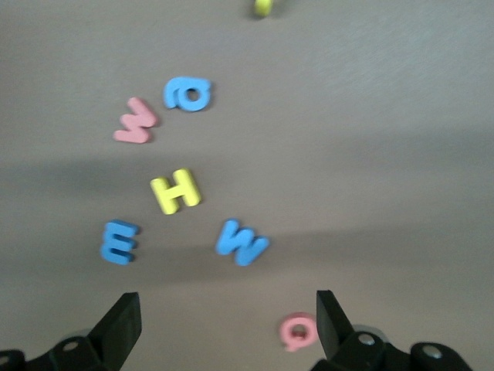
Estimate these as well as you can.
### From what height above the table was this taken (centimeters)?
23.9

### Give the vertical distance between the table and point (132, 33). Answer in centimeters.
0.0

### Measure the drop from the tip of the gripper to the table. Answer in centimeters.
9.3

